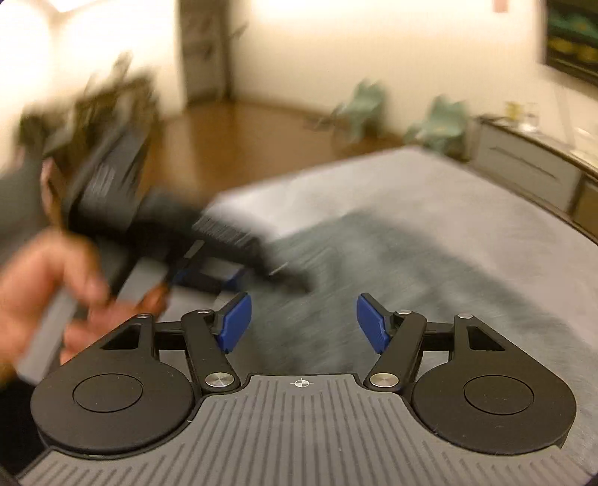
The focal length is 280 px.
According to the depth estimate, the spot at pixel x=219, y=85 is 426 cm from the camera.
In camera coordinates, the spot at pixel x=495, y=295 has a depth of 31 cm.
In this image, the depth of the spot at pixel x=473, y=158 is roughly 134 cm.
